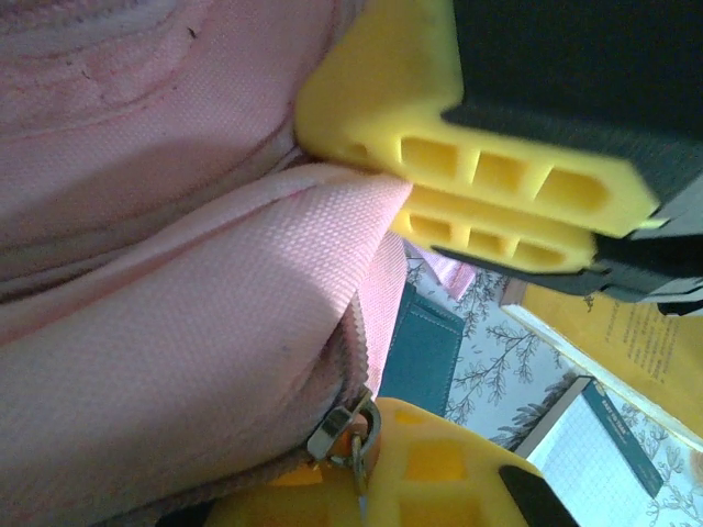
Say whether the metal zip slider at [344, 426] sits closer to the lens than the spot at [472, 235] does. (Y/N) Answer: Y
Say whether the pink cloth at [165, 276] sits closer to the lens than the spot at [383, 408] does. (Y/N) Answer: Y
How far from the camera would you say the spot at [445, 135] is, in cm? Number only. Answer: 6.2
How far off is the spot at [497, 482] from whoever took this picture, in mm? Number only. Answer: 59
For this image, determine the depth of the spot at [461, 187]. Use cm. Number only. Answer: 7.3
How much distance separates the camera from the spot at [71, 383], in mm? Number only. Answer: 55
